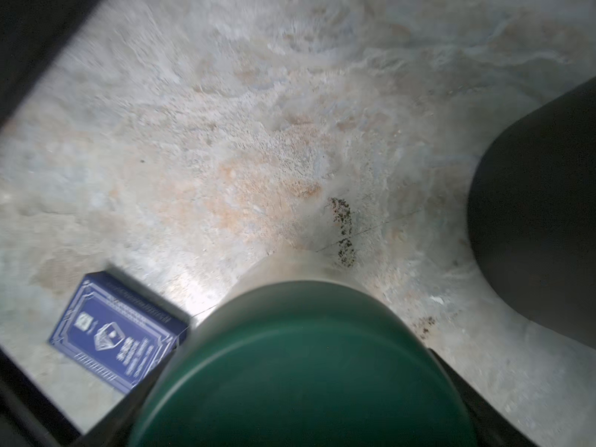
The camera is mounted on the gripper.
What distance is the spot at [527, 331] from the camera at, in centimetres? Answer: Depth: 21.2 cm.
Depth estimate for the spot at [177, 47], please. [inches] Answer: Depth: 8.5 in.
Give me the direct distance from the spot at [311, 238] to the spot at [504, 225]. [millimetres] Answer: Just about 137 mm.
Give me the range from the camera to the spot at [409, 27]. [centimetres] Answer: 21.5 cm.
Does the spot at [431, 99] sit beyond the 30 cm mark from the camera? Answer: No
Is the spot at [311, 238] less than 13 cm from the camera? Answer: No
